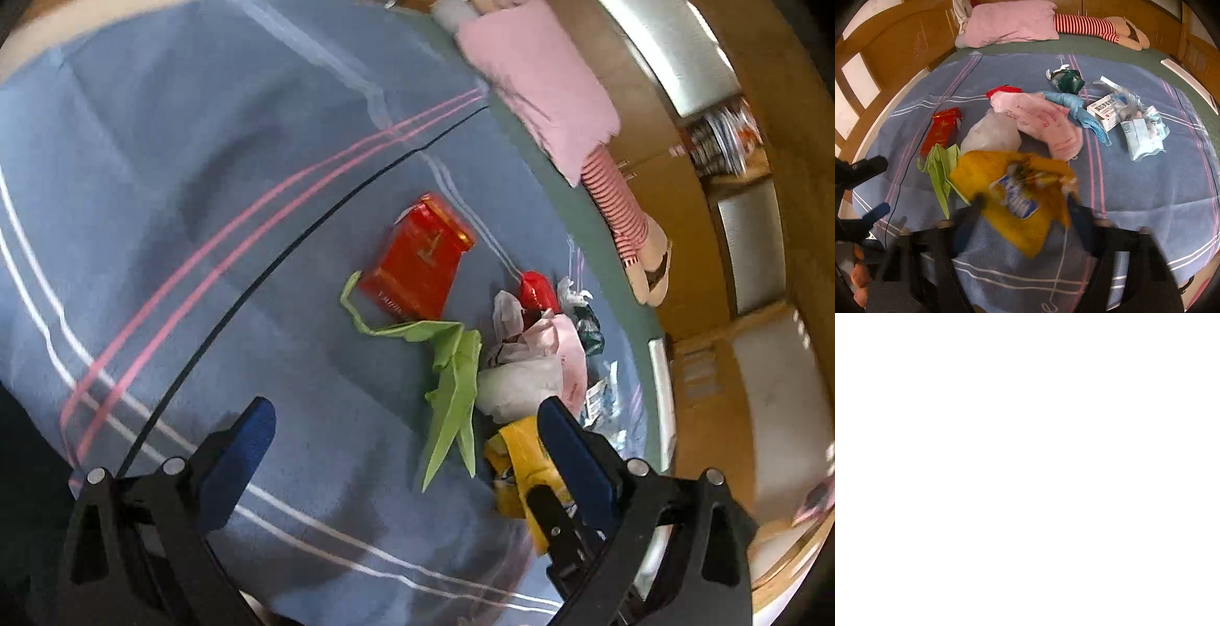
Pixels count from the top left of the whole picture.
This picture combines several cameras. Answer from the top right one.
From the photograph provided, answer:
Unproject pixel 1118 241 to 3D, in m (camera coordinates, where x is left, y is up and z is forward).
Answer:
(-0.050, -0.046, 0.058)

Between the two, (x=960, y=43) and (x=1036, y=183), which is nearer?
(x=1036, y=183)

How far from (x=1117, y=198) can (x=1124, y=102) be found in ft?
0.492

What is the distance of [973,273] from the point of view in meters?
0.124

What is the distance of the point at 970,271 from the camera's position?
0.125 m

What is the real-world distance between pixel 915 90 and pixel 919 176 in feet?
1.423

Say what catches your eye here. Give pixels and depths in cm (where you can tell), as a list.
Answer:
- dark green wrapper (1068, 78): 22.5 cm
- white carton (1106, 108): 20.1 cm
- white bag (991, 132): 15.7 cm
- pink plastic bag (1051, 120): 18.1 cm
- striped plush (1088, 23)
- blue glove (1075, 103): 21.9 cm

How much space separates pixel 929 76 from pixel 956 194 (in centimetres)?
56.7

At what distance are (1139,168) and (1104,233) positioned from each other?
0.527ft

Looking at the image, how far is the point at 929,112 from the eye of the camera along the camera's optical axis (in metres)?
0.299

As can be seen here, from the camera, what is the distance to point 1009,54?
44.6 centimetres

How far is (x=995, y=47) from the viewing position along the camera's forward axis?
0.539 meters

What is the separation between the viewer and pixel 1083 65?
349 millimetres

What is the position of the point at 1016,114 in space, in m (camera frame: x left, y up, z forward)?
(0.012, 0.056, 0.192)

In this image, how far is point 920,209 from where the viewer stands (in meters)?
0.171

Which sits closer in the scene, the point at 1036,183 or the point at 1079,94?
the point at 1036,183

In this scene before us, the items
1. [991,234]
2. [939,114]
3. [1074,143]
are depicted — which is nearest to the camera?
[991,234]

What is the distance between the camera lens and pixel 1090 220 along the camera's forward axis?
0.078 m
